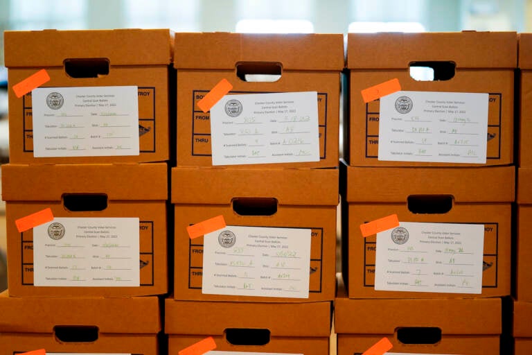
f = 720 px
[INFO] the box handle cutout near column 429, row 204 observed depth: 1.58 m
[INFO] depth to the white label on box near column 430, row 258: 1.37 m
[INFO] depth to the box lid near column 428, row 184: 1.37 m
